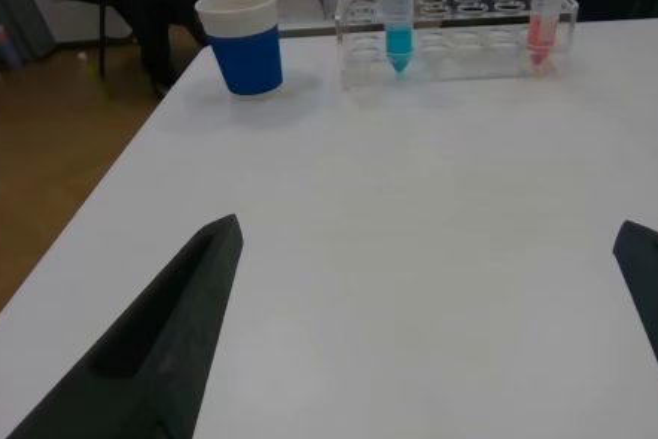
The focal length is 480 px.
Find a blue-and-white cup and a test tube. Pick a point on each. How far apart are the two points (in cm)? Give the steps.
Blue-and-white cup: at (237, 40), depth ≈ 45.5 cm
Test tube: at (399, 58), depth ≈ 49.9 cm
Offset in the image plane ≈ 15.5 cm
Depth offset = 49.9 - 45.5 = 4.4 cm
Total distance = sqrt(offset in the image plane^2 + depth offset^2) = sqrt(15.5^2 + 4.4^2) = 16.1 cm
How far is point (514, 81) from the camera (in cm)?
50.8
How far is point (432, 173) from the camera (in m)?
0.390
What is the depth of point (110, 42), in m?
2.749
